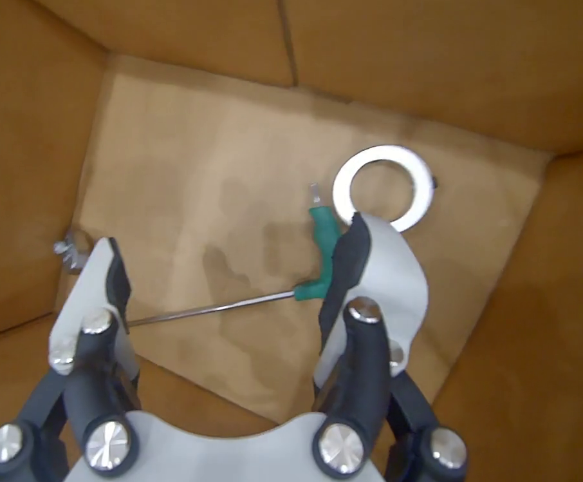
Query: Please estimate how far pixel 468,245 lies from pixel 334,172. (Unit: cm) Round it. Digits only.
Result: 9
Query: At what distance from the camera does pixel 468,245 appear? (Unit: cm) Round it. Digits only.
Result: 19
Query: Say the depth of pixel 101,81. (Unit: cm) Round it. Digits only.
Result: 20
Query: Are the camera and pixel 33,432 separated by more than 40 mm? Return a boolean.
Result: True
